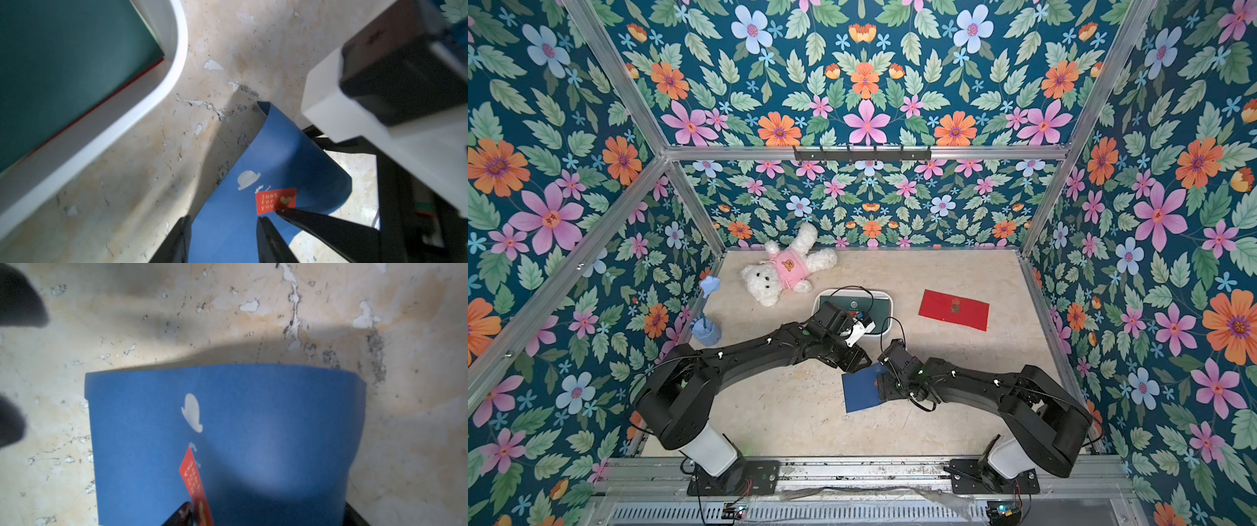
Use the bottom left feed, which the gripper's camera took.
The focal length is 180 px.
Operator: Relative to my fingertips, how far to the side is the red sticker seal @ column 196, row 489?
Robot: About 2.9 cm to the left.
